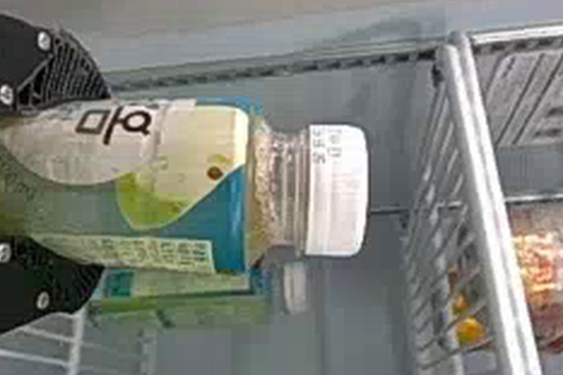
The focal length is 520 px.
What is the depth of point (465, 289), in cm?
30.8
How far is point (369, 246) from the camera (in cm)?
59.0
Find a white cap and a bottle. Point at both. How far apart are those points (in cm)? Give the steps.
White cap: at (338, 203), depth ≈ 14.7 cm
Bottle: at (143, 183), depth ≈ 14.3 cm
Gap across the image ≈ 5.4 cm
Depth gap = 14.7 − 14.3 = 0.4 cm
Total distance = √(gap across the image² + depth gap²) = √(5.4² + 0.4²) = 5.4 cm
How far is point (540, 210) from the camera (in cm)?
29.2
